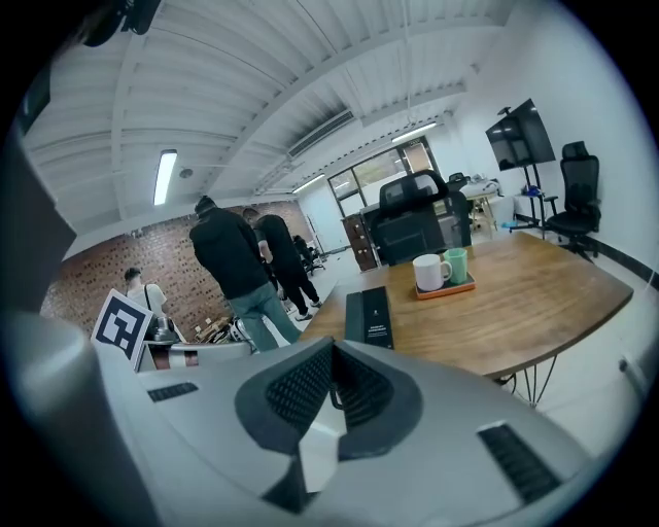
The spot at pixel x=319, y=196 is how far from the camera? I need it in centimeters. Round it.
~457 cm
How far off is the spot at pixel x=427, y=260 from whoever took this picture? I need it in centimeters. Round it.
~41 cm
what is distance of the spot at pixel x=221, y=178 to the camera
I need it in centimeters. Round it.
~250 cm
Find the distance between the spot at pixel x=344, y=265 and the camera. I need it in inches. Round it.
~144 in
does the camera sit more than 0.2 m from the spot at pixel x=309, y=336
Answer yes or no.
yes
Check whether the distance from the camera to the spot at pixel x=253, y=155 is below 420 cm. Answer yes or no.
yes
